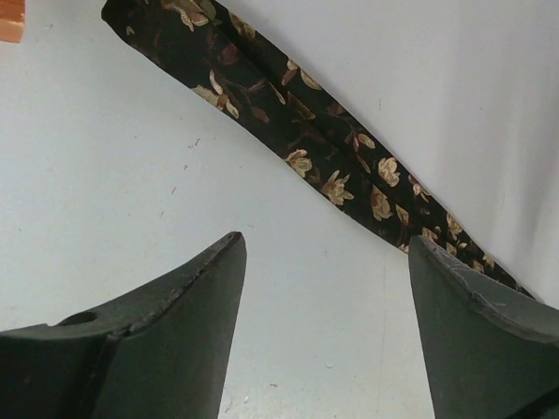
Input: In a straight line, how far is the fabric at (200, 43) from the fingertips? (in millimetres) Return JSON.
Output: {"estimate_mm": 118}
